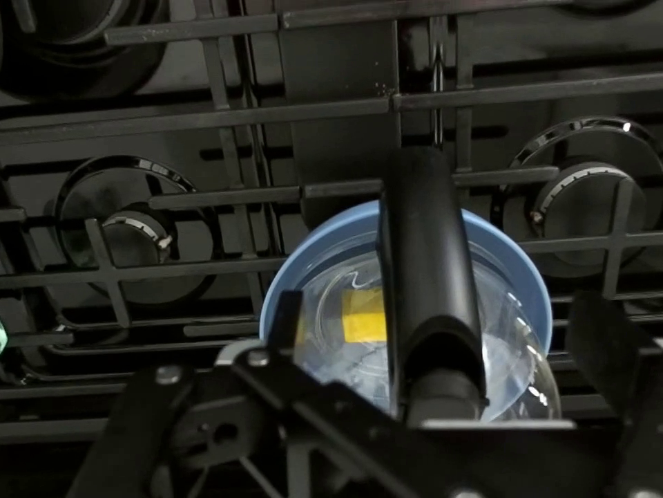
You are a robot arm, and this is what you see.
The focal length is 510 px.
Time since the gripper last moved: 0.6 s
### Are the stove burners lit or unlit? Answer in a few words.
They are unlit.

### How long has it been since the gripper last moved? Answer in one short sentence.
It has been 0.6 s since the gripper last moved.

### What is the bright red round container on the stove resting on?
The round container is blue, not red, and it is resting on the black stove grates.

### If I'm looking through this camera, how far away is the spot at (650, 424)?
About 0.085 meters.

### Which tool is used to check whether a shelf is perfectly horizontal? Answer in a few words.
A spirit level.

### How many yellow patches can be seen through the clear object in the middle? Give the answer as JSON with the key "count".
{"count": 1}

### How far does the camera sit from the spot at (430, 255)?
About 0.172 meters.

